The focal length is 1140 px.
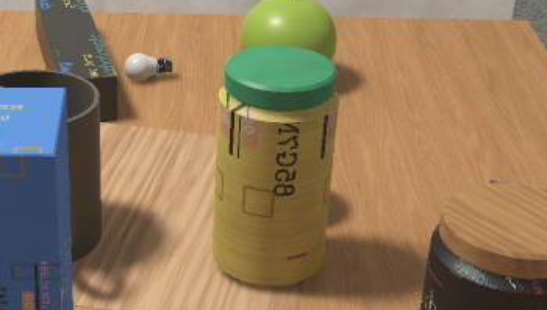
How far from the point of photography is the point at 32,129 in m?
0.443

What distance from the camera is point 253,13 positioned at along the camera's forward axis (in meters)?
0.980

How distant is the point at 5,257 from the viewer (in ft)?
1.457

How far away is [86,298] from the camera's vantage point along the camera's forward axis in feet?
2.309
